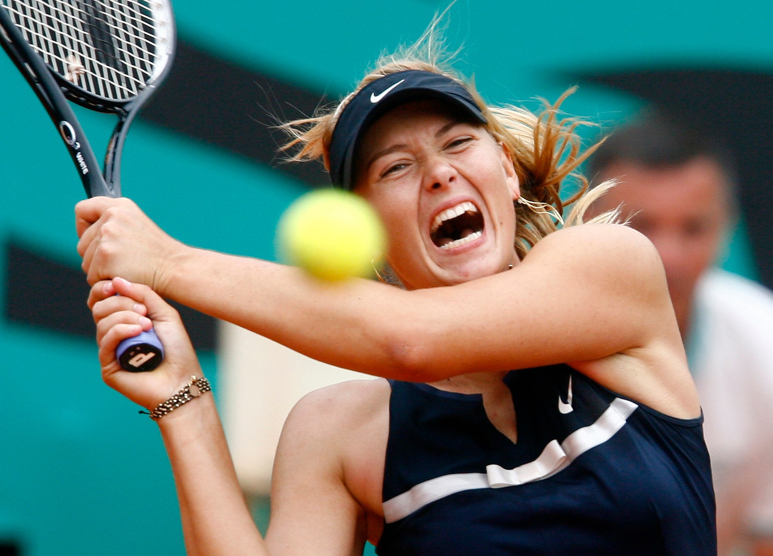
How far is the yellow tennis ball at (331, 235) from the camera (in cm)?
832.7
